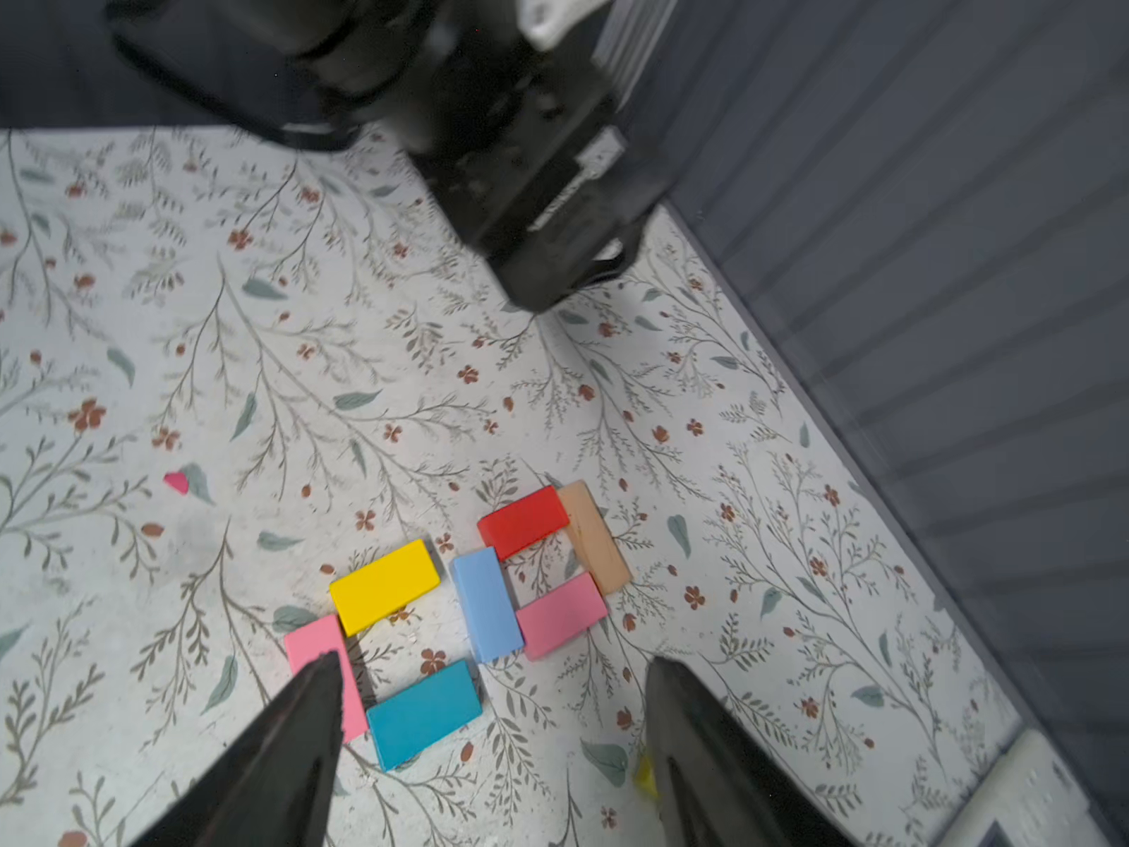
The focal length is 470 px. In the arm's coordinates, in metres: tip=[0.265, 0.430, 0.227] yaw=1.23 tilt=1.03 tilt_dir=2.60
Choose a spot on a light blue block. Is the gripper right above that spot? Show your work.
Light blue block: pixel (430, 710)
Going straight down, the gripper lands at: (388, 705)
Offset right in the picture ≈ 0.023 m
Offset up in the picture ≈ -0.002 m
Picture right, in the arm's axes = (cos(yaw), sin(yaw)) = (cos(1.23), sin(1.23)) = (0.334, 0.942)
Picture up, in the arm's axes = (-sin(yaw), cos(yaw)) = (-0.942, 0.334)
Move = offset right × picture right + offset up × picture up = 0.023 × (0.334, 0.942) + (-0.002) × (-0.942, 0.334) = (0.010, 0.021) m
Target = tip + move = (0.265, 0.430) + (0.010, 0.021) = (0.275, 0.451) m
Length of the move = √(0.010² + 0.021²) = 0.023 m
Lined up (within 0.02 m)? 0.023 ≥ 0.02, so no
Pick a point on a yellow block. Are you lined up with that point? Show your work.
Yellow block: pixel (382, 586)
Going straight down, the gripper lands at: (388, 705)
Offset right in the picture ≈ -0.011 m
Offset up in the picture ≈ 0.058 m
Picture right, in the arm's axes = (cos(yaw), sin(yaw)) = (cos(1.23), sin(1.23)) = (0.334, 0.942)
Picture up, in the arm's axes = (-sin(yaw), cos(yaw)) = (-0.942, 0.334)
Move = offset right × picture right + offset up × picture up = -0.011 × (0.334, 0.942) + 0.058 × (-0.942, 0.334) = (-0.058, 0.009) m
Target = tip + move = (0.265, 0.430) + (-0.058, 0.009) = (0.207, 0.439) m
Length of the move = √((-0.058)² + 0.009²) = 0.059 m
Lined up (within 0.02 m)? 0.059 ≥ 0.02, so no
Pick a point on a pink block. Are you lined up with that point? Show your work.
Pink block: pixel (556, 619)
Going straight down, the gripper lands at: (388, 705)
Offset right in the picture ≈ 0.101 m
Offset up in the picture ≈ 0.047 m
Picture right, in the arm's axes = (cos(yaw), sin(yaw)) = (cos(1.23), sin(1.23)) = (0.334, 0.942)
Picture up, in the arm's axes = (-sin(yaw), cos(yaw)) = (-0.942, 0.334)
Move = offset right × picture right + offset up × picture up = 0.101 × (0.334, 0.942) + 0.047 × (-0.942, 0.334) = (-0.011, 0.111) m
Target = tip + move = (0.265, 0.430) + (-0.011, 0.111) = (0.254, 0.541) m
Length of the move = √((-0.011)² + 0.111²) = 0.112 m
Lined up (within 0.02 m)? 0.112 ≥ 0.02, so no
